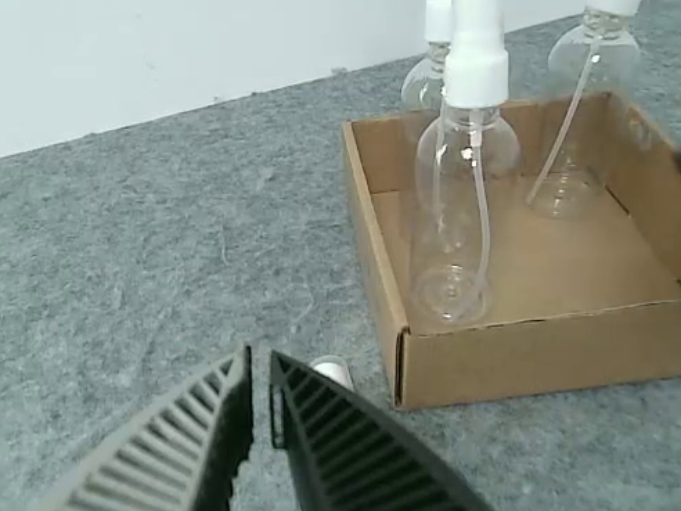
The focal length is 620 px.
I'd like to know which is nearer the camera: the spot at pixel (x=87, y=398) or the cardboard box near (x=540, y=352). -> The cardboard box near (x=540, y=352)
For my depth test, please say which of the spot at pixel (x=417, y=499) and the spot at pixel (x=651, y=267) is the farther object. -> The spot at pixel (x=651, y=267)
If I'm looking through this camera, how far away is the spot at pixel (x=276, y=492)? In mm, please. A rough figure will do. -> 218 millimetres
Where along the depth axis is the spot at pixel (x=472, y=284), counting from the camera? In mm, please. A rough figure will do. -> 278 millimetres
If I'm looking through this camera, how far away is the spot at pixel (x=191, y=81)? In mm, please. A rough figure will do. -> 417 millimetres
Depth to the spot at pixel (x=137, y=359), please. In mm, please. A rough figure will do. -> 266 millimetres
